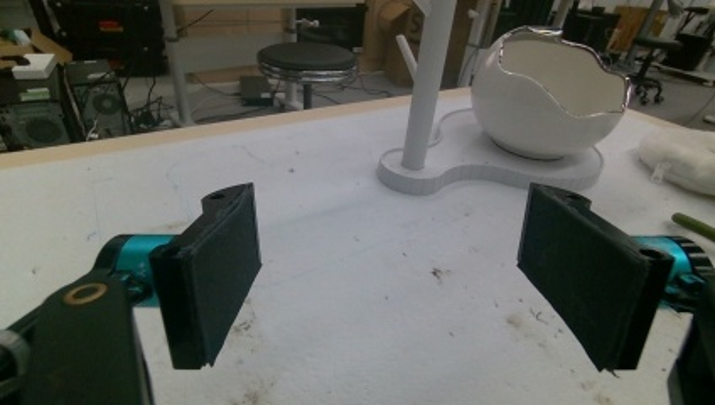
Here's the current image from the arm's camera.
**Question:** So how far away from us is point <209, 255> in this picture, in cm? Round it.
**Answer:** roughly 7 cm

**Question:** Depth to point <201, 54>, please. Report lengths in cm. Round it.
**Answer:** roughly 175 cm

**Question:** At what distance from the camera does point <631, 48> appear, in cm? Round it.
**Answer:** roughly 290 cm

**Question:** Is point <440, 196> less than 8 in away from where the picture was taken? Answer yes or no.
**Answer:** no

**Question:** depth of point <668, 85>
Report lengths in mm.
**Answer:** roughly 3041 mm

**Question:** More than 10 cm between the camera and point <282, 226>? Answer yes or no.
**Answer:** yes

